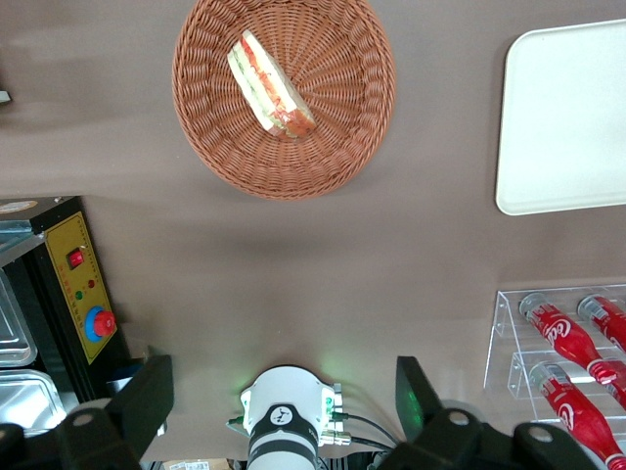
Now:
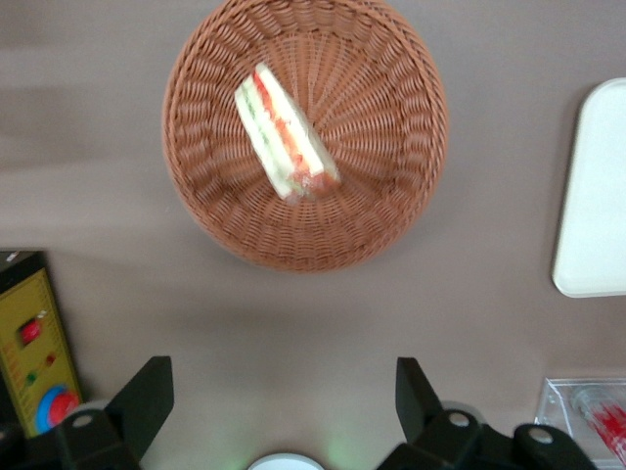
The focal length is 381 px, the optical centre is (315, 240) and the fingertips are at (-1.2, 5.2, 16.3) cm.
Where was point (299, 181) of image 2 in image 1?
[279, 116]
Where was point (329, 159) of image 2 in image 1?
[304, 104]
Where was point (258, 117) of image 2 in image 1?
[246, 72]
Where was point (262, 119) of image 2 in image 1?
[249, 74]
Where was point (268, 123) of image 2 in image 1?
[254, 76]
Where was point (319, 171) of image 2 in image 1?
[293, 109]
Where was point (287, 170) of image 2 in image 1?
[269, 109]
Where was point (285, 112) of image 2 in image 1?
[266, 66]
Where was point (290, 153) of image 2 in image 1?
[272, 97]
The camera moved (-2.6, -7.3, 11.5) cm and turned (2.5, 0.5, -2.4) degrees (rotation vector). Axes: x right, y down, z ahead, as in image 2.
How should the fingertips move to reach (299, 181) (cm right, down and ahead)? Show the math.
In image 1: (279, 116)
Lens distortion: small
Corrected for the turn = (279, 116) rotated by (-2.5, -0.5, 2.4) degrees = (281, 133)
Shift in y = 133 - 181 = -48 px
Pixels from centre = 133 - 240 = -107 px
Depth = (focal length * move down - pixels from centre * move ahead) / shift = (381 * (-7.3) - (-107) * 11.5) / (-48) = (-2781.3 - (-1230.5)) / (-48) = -1550.8 / (-48) = 32.3 cm
Right of the camera = (x - centre x) * depth / focal length = (299 - 315) * 32.3 / 381 = -1.4 cm
Down from the camera = (y - centre y) * depth / focal length = (181 - 240) * 32.3 / 381 = -5.0 cm
Offset = (right, down, depth) - fingertips = (-1.4, -5.0, 32.3) - (-1.2, 5.2, 16.3) = (-0.2, -10.2, 16.0) cm
Is that point where the fingertips would close? no
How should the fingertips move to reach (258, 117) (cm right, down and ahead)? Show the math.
In image 1: (246, 72)
Lens distortion: small
Corrected for the turn = (246, 72) rotated by (-2.5, -0.5, 2.4) degrees = (250, 89)
Shift in y = 89 - 117 = -28 px
Pixels from centre = 89 - 240 = -151 px
Depth = (focal length * move down - pixels from centre * move ahead) / shift = (381 * (-7.3) - (-151) * 11.5) / (-28) = (-2781.3 - (-1736.5)) / (-28) = -1044.8 / (-28) = 37.3 cm
Right of the camera = (x - centre x) * depth / focal length = (258 - 315) * 37.3 / 381 = -5.6 cm
Down from the camera = (y - centre y) * depth / focal length = (117 - 240) * 37.3 / 381 = -12.0 cm
Offset = (right, down, depth) - fingertips = (-5.6, -12.0, 37.3) - (-1.2, 5.2, 16.3) = (-4.4, -17.2, 21.0) cm
Is that point where the fingertips would close? no
